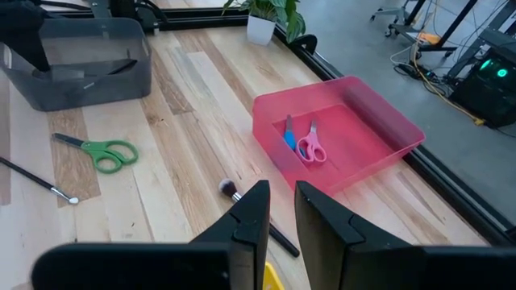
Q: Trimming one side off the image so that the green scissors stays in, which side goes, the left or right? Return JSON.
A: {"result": "right"}
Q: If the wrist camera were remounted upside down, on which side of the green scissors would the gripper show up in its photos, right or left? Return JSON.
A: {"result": "left"}
